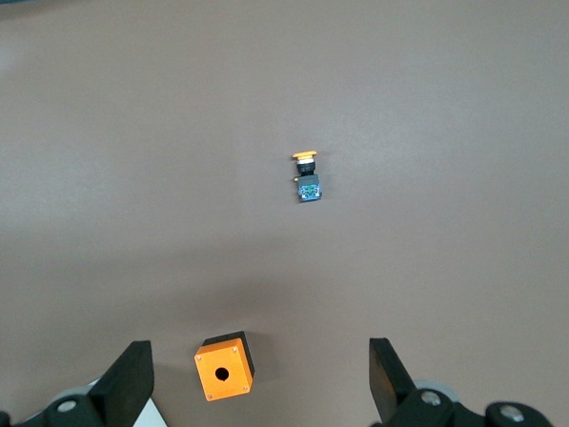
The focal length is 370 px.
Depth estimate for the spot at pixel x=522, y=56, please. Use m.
0.570 m.
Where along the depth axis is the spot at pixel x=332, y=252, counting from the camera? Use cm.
Around 61.3 cm.
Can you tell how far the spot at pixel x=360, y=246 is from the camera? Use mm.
The depth is 610 mm.
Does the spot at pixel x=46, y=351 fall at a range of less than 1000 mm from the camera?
yep
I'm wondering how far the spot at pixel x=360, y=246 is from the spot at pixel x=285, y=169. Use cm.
That's roughly 17.8 cm.
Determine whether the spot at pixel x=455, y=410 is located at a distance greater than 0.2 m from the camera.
nope
